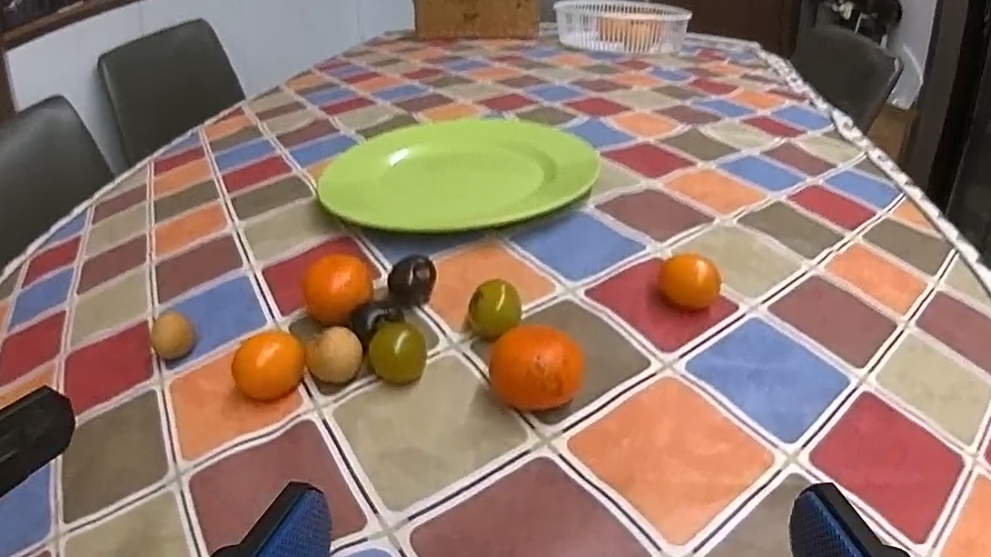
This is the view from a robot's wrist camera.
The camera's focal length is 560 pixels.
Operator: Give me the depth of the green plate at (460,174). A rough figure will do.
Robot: 44 centimeters
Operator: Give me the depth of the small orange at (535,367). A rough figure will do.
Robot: 23 centimeters
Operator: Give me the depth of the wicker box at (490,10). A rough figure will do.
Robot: 99 centimeters
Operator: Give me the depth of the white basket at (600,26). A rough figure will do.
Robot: 89 centimeters
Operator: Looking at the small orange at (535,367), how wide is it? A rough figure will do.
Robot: 4 centimeters
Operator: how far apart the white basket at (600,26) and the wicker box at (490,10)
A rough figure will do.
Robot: 25 centimeters
